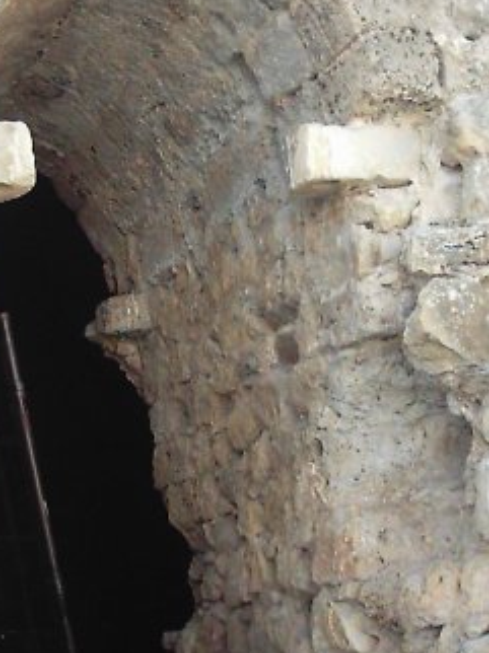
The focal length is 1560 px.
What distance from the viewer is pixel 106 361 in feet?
17.7

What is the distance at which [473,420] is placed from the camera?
3528 mm

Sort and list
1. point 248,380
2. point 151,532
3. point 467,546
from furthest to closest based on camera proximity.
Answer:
point 151,532
point 248,380
point 467,546

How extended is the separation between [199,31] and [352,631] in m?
1.57

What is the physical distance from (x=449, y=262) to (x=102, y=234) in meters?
1.67

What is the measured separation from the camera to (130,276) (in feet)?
15.8

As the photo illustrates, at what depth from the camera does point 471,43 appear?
373cm

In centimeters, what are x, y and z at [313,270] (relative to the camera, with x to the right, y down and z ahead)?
(17, -14, 385)

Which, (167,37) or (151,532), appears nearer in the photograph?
(167,37)

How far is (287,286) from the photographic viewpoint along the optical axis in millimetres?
3957

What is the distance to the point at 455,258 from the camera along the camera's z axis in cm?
357

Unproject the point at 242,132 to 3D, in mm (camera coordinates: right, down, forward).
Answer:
(-6, -506, 4096)

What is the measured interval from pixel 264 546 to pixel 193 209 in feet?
3.29

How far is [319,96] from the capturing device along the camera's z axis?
12.5ft

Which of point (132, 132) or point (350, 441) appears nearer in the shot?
point (350, 441)

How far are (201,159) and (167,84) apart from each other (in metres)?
0.23

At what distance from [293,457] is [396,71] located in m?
0.97

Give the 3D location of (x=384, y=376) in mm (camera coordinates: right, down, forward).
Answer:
(333, 119, 3710)

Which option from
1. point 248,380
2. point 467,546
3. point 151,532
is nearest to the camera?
point 467,546

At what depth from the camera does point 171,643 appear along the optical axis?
4.56m

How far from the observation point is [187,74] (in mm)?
4152

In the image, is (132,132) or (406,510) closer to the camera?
(406,510)

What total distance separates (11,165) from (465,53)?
1.14 m
